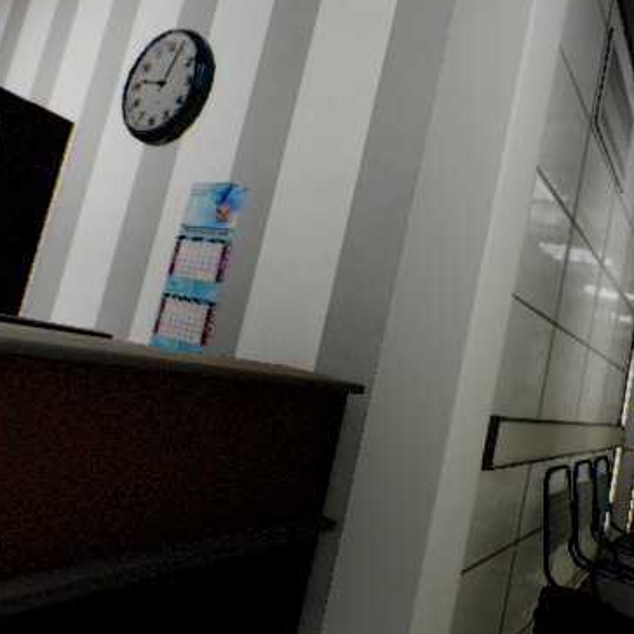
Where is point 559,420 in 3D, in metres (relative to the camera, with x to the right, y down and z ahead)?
(1.20, 0.50, 2.65)

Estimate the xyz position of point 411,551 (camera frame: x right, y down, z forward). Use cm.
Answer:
(28, 67, 162)

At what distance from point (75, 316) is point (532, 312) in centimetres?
218

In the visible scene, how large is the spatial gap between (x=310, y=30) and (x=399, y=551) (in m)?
2.01

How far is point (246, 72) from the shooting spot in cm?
248

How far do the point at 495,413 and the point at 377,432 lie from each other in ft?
1.65

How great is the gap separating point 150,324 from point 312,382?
48.3 inches

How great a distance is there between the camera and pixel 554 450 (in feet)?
8.40

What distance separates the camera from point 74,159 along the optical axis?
3.20 meters

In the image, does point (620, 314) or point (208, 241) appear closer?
point (208, 241)

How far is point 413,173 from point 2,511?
146 centimetres

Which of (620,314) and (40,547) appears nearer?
(40,547)

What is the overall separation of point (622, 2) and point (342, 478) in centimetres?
266

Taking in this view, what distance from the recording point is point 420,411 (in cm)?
168

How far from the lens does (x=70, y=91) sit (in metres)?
3.38

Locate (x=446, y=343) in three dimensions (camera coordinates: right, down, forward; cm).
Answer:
(40, 8, 166)

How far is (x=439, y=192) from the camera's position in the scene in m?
1.76

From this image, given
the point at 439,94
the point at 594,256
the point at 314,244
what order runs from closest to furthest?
the point at 439,94 → the point at 314,244 → the point at 594,256

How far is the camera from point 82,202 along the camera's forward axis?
3.07 m

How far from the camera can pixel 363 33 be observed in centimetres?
211

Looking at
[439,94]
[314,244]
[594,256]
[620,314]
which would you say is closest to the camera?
[439,94]

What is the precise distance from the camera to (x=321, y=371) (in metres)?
1.96

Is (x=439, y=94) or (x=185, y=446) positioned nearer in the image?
(x=185, y=446)
